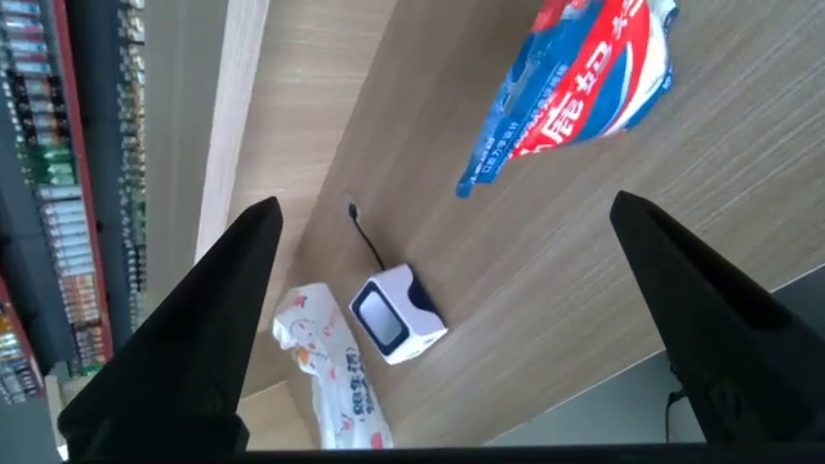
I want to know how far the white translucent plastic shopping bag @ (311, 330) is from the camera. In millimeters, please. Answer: Around 670 millimeters
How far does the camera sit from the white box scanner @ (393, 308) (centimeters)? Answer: Around 53.8 centimeters
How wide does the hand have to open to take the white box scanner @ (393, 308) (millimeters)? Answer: Around 99 millimeters
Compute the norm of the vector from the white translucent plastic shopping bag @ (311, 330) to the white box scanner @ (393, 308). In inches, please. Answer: Around 7.9 inches
